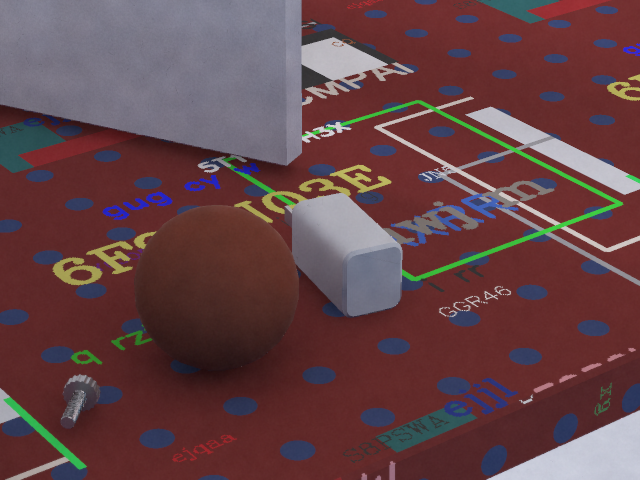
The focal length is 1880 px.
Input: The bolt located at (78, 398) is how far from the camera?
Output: 62.2 cm
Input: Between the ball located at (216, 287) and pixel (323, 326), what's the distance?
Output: 7.2 cm
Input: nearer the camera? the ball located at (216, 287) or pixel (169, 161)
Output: the ball located at (216, 287)
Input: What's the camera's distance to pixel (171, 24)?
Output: 78.2 cm
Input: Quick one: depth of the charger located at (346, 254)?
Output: 67.2 cm
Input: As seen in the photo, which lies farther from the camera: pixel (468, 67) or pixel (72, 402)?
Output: pixel (468, 67)
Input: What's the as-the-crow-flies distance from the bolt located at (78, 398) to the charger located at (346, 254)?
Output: 11.3 cm
